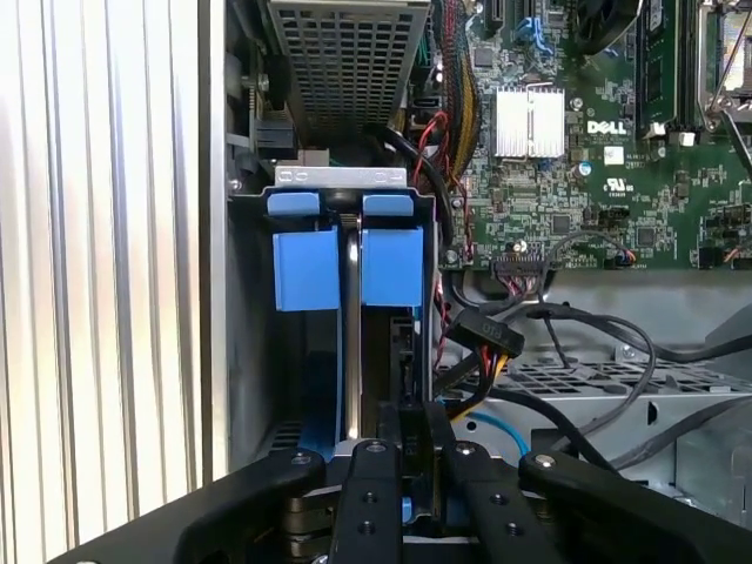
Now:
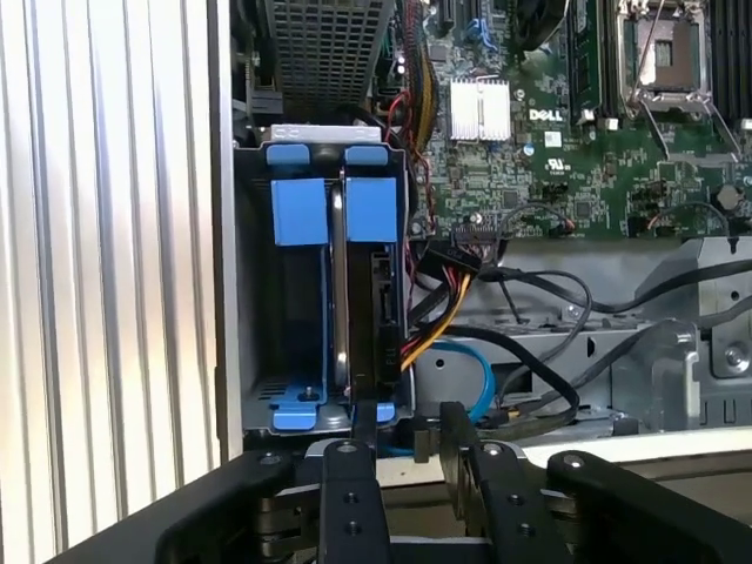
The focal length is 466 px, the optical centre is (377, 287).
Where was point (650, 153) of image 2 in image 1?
[731, 171]
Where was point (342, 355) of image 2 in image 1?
[353, 430]
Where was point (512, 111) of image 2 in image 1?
[568, 123]
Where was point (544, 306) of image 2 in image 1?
[595, 344]
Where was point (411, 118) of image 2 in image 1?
[448, 141]
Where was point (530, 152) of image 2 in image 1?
[586, 171]
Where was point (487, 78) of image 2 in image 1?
[539, 85]
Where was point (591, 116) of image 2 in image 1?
[662, 131]
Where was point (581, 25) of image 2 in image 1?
[654, 21]
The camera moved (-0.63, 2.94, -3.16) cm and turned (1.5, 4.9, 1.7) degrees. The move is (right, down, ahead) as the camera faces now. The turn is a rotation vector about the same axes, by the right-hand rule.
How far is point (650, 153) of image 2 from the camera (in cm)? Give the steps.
Match in image 1: (731, 171)
Lens distortion: small
Without the rotation = (731, 171) rotated by (-1.5, -4.9, -1.7) degrees = (667, 181)
Shift in y = 181 - 153 = 28 px
Pixels from centre = 181 - 287 = -106 px
Depth = (focal length * move down - pixels from centre * move ahead) / shift = (466 * 2.94 - (-106) * (-3.16)) / 28 = (1370.04 - 334.96) / 28 = 1035.08 / 28 = 37.0 cm
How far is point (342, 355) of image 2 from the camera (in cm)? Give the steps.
Match in image 1: (353, 430)
Lens distortion: small
Without the rotation = (353, 430) rotated by (-1.5, -4.9, -1.7) degrees = (317, 446)
Shift in y = 446 - 355 = 91 px
Pixels from centre = 446 - 287 = 159 px
Depth = (focal length * move down - pixels from centre * move ahead) / shift = (466 * 2.94 - 159 * (-3.16)) / 91 = (1370.04 - (-502.44)) / 91 = 1872.48 / 91 = 20.6 cm
